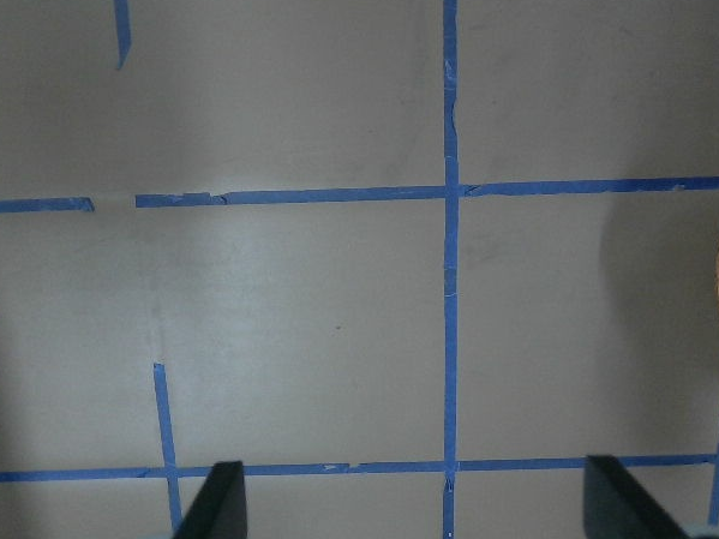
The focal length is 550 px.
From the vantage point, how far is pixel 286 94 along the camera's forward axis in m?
0.42

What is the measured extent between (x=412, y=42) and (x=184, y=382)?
13.06 inches

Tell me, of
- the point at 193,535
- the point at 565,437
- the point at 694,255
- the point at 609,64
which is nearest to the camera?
the point at 193,535

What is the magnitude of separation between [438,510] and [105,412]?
12.05 inches

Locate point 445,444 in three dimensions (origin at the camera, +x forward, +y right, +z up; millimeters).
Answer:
(484, 75, -153)

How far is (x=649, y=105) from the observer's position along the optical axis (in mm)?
415

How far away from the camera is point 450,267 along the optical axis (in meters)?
0.45

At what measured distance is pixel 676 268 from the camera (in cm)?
44.2

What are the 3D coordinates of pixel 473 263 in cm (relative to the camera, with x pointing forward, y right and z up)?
(44.7, 9.2, 0.5)

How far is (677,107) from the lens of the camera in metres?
0.41

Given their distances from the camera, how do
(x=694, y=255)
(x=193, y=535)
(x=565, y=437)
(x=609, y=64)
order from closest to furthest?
1. (x=193, y=535)
2. (x=609, y=64)
3. (x=694, y=255)
4. (x=565, y=437)

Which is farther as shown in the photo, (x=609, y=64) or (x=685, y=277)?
(x=685, y=277)

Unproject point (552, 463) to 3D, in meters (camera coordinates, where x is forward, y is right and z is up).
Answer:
(0.485, 0.170, -0.171)

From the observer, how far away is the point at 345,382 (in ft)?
1.55

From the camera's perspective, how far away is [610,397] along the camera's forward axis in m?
0.47

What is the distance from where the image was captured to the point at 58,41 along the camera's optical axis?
418 mm

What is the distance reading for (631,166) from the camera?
0.43m

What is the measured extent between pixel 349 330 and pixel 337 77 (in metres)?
0.20

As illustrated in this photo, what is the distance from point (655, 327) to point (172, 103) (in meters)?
0.43

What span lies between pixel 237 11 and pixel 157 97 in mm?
88

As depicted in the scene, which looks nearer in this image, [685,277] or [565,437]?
[685,277]

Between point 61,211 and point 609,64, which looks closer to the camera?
point 609,64

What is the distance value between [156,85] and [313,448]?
0.32m
